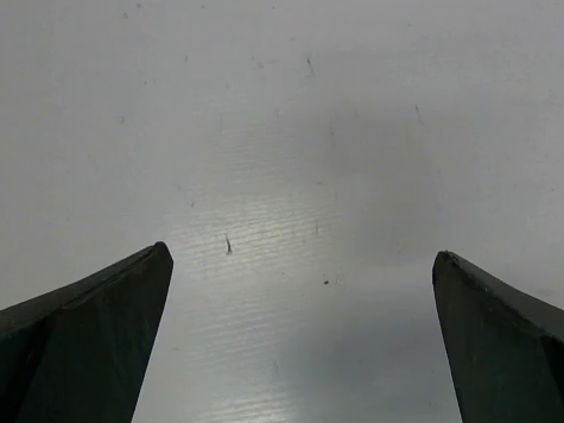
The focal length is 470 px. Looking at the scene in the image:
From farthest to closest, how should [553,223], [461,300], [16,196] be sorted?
[16,196], [553,223], [461,300]

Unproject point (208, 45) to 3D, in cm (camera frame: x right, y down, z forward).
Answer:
(-5.5, -12.4, 35.2)

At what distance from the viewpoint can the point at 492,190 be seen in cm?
32.0

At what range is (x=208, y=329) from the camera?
0.32 m

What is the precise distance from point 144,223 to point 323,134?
143mm

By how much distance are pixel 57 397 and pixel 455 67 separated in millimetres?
329

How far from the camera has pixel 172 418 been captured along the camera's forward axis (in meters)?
0.32

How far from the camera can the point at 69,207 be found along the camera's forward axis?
0.34 meters

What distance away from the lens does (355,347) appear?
1.031 ft

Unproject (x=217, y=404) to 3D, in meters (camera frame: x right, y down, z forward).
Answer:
(-0.042, 0.130, 0.317)

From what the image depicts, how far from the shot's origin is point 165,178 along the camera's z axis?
341 mm

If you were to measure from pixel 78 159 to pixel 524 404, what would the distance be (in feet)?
1.10

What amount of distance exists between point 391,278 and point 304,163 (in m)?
0.10

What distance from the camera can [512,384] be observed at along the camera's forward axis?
0.09 meters

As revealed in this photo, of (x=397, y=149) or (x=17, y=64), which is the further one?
(x=17, y=64)

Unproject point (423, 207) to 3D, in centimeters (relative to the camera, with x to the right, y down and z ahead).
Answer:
(10.0, -0.3, 32.2)

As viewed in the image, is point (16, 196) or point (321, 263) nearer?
point (321, 263)

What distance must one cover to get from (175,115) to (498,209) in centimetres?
24.3

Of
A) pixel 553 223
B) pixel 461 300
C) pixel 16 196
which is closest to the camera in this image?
pixel 461 300

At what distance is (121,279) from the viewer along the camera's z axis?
119mm

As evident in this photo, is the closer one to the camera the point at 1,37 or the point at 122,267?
the point at 122,267

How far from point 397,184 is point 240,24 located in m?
0.17

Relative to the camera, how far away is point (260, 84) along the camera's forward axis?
0.34 metres
